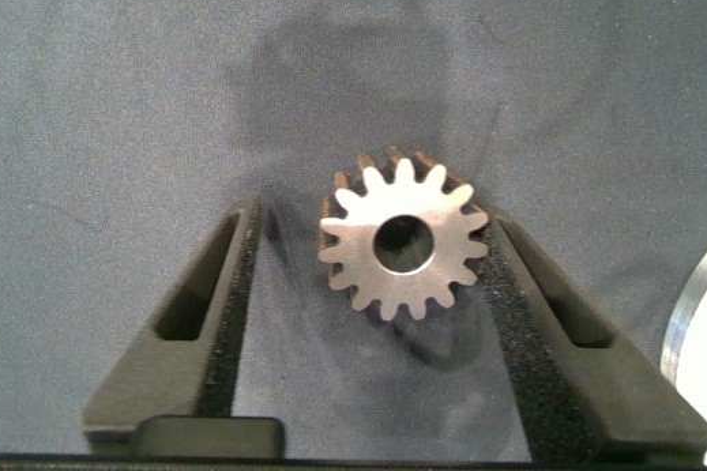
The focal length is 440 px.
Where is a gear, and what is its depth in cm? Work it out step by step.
Position in the image: (417, 244)
Edges: (403, 154), (403, 304)
Size in the image = 304 − 154 = 150 px
Actual size ≈ 3.9 cm
Distance = focal length × actual size ÷ size in the image = 440 × 3.9 ÷ 150 = 11.4 cm
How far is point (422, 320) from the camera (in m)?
0.143
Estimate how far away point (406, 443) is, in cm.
15.7
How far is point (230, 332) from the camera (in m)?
0.085
